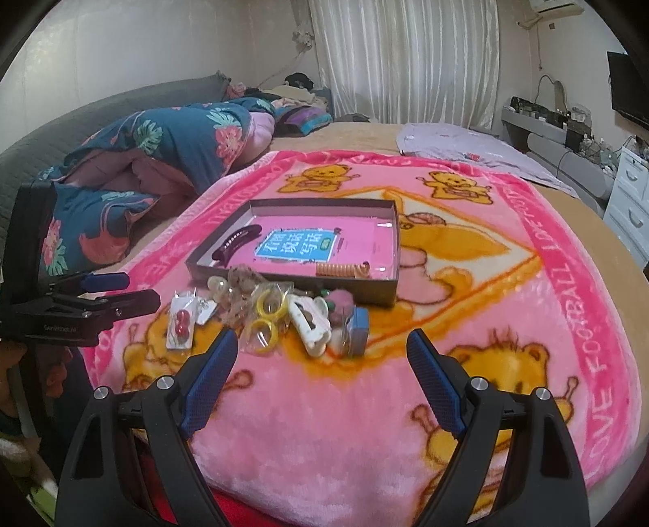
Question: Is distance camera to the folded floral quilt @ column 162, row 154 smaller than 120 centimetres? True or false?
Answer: True

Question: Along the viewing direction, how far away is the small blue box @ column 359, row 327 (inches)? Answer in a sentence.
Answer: In this image, the depth of the small blue box @ column 359, row 327 is roughly 8.7 inches.

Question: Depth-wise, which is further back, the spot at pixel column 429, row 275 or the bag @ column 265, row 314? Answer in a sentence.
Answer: Of the spot at pixel column 429, row 275 and the bag @ column 265, row 314, the one farther from the camera is the spot at pixel column 429, row 275.

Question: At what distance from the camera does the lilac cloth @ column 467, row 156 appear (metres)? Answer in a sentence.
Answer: The lilac cloth @ column 467, row 156 lies at roughly 0.762 metres from the camera.

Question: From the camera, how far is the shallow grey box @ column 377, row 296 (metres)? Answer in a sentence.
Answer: From where the picture was taken, the shallow grey box @ column 377, row 296 is about 0.285 metres away.

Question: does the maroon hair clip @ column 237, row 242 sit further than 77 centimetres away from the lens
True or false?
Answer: False

